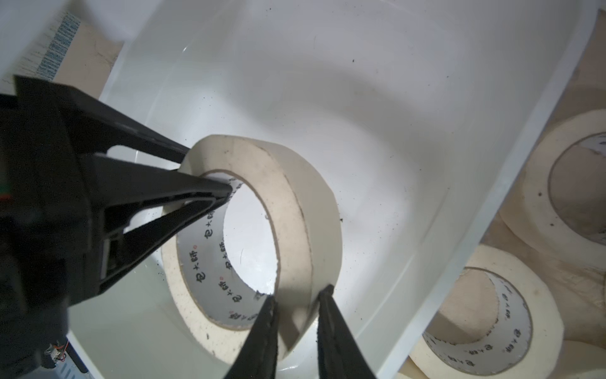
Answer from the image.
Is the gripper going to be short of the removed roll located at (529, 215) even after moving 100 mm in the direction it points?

No.

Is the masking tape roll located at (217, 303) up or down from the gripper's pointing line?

Down.

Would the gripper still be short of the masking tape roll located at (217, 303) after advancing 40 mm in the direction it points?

No.

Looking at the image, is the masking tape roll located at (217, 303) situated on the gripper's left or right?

Left.

